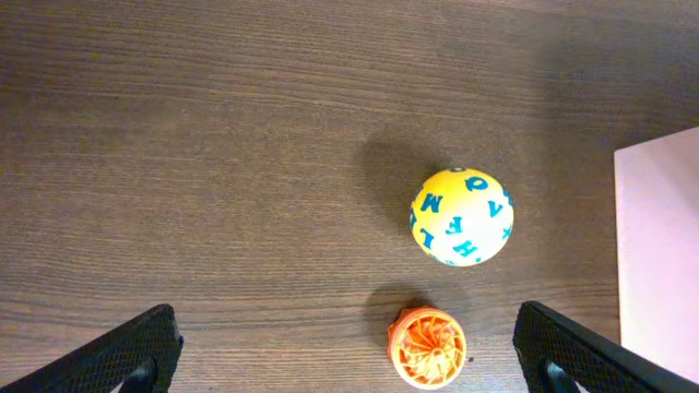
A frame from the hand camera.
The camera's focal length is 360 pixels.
### how far left right up down to get on the toy @ <426, 333>
Tell me briefly.
Just 51 millimeters right and 114 millimeters down.

### The yellow ball: nearer than 91 millimeters to the end effector's fingertips?
No

### Camera distance of the toy @ <426, 333>? Tell me briefly.
That's 238 millimeters.

